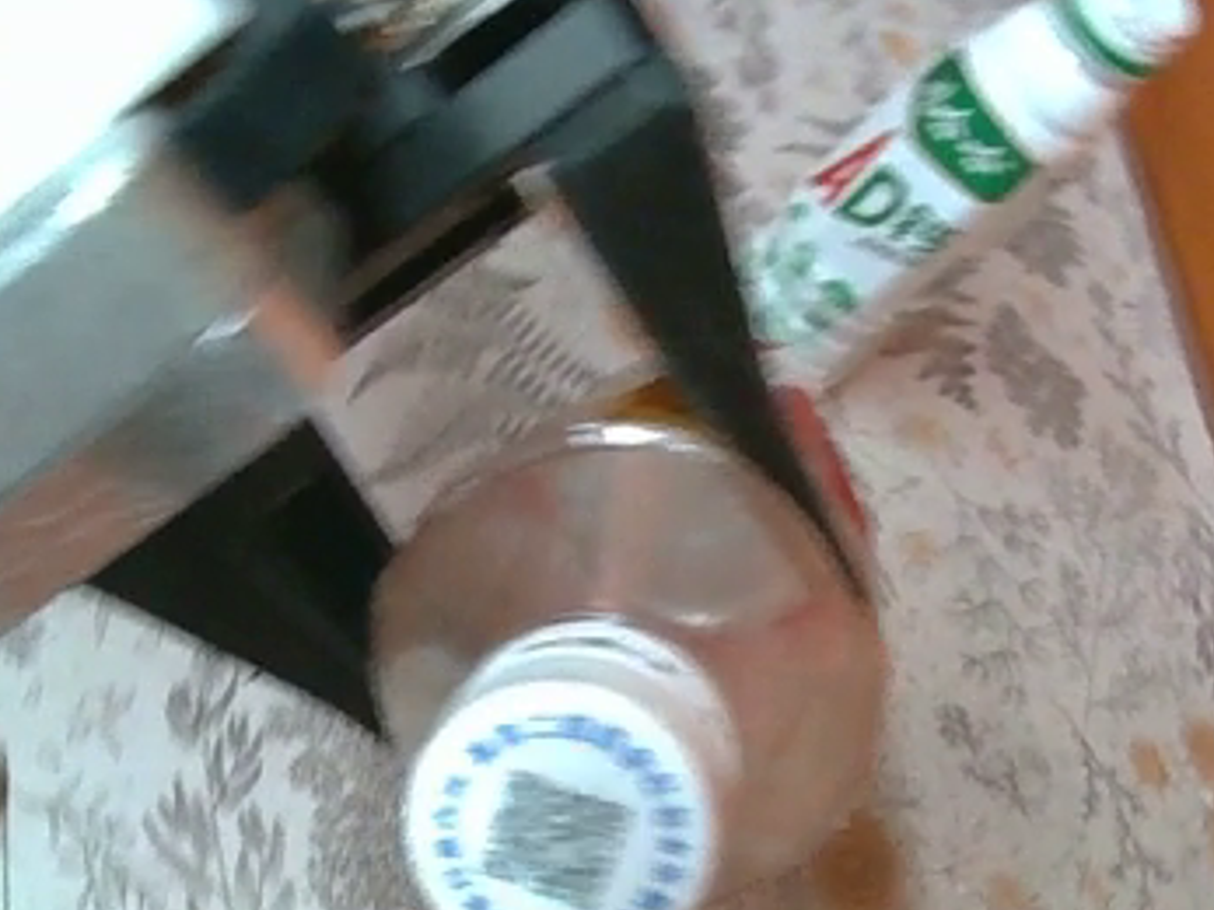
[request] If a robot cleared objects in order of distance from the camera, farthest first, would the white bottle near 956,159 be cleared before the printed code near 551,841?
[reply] yes
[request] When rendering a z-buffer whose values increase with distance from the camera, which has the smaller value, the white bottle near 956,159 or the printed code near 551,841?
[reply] the printed code
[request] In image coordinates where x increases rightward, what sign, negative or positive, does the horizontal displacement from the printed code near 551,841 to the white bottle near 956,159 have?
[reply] positive
